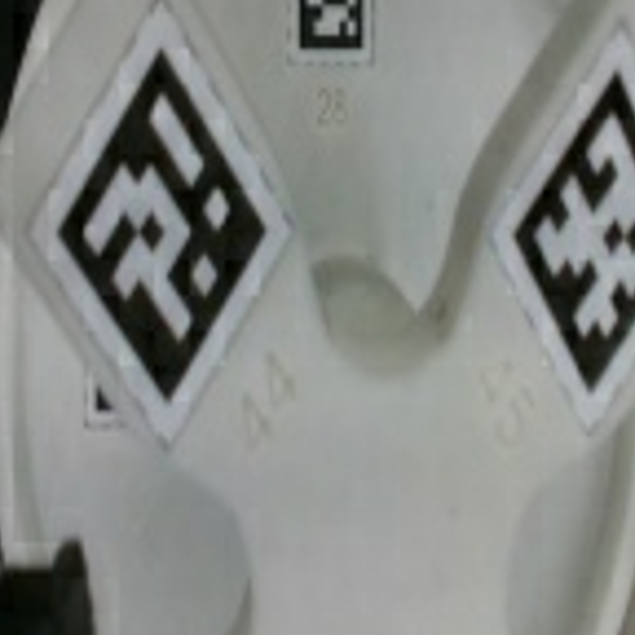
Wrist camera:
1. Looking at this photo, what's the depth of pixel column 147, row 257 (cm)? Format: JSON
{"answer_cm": 9}
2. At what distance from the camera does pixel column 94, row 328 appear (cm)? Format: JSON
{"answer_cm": 10}
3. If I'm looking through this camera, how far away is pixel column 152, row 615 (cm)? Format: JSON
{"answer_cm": 22}
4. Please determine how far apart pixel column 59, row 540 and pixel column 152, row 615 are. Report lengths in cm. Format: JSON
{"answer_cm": 3}
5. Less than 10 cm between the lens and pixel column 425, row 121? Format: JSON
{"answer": false}
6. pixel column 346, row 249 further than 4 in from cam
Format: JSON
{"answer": true}
